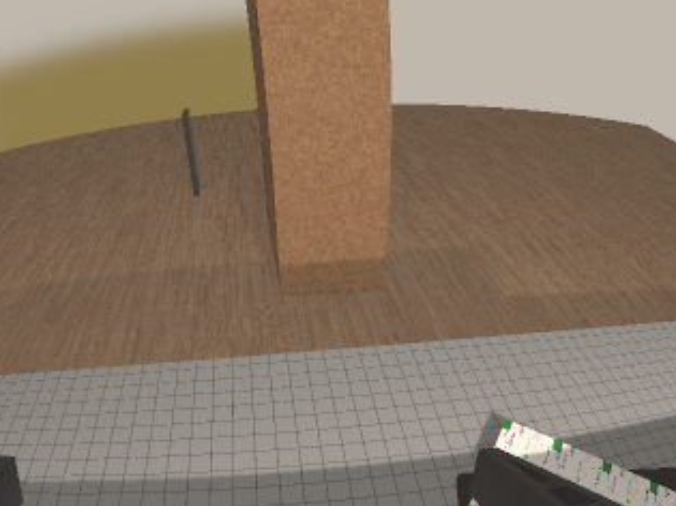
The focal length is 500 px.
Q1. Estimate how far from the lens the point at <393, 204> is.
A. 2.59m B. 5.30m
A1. A

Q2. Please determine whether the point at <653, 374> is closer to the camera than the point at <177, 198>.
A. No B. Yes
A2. B

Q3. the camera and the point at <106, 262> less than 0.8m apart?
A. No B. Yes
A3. A

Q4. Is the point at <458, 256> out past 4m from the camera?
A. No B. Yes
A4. A

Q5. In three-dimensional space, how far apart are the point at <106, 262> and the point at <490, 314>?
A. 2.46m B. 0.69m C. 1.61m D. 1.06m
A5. C

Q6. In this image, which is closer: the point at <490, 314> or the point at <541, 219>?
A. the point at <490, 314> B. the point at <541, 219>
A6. A

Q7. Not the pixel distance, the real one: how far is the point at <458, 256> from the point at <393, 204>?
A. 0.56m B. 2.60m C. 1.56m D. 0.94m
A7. A

